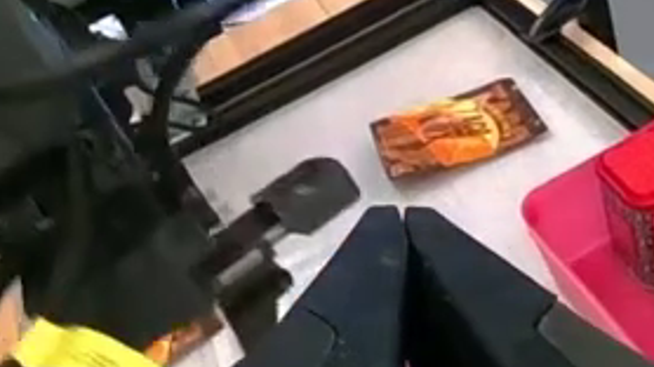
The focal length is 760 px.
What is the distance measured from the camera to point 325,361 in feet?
0.214

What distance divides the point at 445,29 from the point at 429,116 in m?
0.145

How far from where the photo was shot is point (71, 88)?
0.223 meters

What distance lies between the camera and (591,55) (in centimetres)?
60.0

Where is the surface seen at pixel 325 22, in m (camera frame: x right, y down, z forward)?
(-0.001, -0.166, 0.776)

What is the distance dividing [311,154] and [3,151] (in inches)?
17.82

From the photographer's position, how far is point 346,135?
662mm

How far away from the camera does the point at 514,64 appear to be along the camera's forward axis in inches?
25.51

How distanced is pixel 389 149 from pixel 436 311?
1.701ft

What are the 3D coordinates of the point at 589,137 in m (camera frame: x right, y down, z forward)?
(0.193, -0.034, 0.561)

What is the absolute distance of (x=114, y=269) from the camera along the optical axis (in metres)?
0.255

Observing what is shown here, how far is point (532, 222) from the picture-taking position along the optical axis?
451 millimetres

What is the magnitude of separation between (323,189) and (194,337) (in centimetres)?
29.6

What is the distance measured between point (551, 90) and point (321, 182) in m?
0.367

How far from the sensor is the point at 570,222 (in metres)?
0.467

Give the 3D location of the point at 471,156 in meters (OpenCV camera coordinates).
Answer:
(0.110, -0.021, 0.579)

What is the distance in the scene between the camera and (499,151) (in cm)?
58.0
